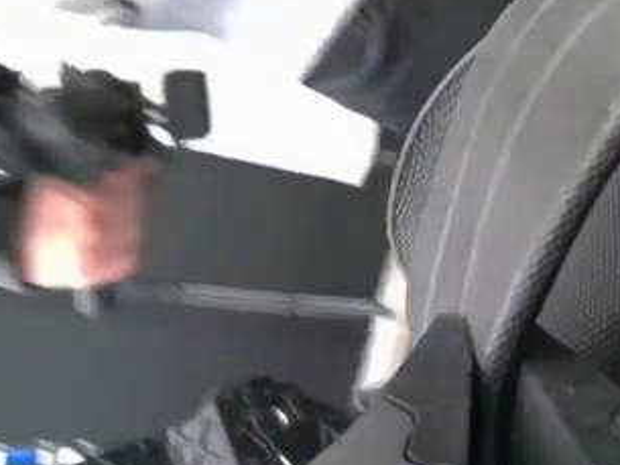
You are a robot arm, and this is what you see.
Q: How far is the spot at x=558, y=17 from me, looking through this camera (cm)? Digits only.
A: 11.6
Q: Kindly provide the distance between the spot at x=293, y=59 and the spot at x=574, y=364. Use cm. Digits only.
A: 48.4
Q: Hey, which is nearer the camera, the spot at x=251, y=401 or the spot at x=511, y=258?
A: spot at x=511, y=258
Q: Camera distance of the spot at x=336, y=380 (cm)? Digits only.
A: 236.5
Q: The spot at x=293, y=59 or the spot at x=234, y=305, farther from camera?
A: spot at x=234, y=305
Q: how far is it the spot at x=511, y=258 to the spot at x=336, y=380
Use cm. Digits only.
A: 233.5
